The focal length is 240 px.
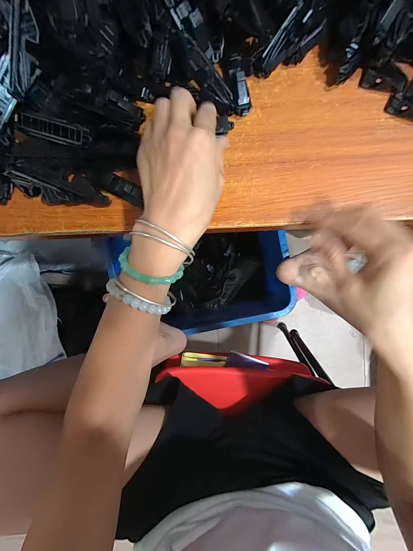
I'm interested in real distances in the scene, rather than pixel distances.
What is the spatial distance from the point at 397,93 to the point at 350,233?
0.547 feet

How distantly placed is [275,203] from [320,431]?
1.072 feet

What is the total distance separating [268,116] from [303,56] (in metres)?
0.061

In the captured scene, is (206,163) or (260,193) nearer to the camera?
(206,163)

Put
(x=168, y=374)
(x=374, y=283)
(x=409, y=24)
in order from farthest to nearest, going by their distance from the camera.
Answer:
(x=168, y=374)
(x=409, y=24)
(x=374, y=283)

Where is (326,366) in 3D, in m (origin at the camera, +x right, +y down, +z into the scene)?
(0.388, 0.294, 0.781)

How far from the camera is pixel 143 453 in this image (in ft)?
1.006

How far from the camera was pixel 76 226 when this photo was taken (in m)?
0.256

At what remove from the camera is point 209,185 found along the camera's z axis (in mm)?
188

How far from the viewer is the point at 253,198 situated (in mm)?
249

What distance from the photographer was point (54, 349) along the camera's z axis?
451 millimetres

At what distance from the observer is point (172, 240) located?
0.628 feet

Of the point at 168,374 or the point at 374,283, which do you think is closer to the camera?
the point at 374,283

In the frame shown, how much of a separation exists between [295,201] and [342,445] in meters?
0.332

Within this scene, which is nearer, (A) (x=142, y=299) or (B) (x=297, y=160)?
(A) (x=142, y=299)

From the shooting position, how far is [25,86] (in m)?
0.203

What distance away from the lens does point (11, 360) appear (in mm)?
440

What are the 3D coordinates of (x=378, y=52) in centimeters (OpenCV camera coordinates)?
(15.3, -19.9, 21.5)

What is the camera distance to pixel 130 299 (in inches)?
7.72

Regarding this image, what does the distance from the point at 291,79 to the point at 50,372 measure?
1.449 ft

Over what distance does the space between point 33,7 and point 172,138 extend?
6.24 inches

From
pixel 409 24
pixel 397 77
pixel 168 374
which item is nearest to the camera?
pixel 409 24

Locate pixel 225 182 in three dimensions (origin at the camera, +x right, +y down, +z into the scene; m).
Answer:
(0.020, -0.096, 0.250)
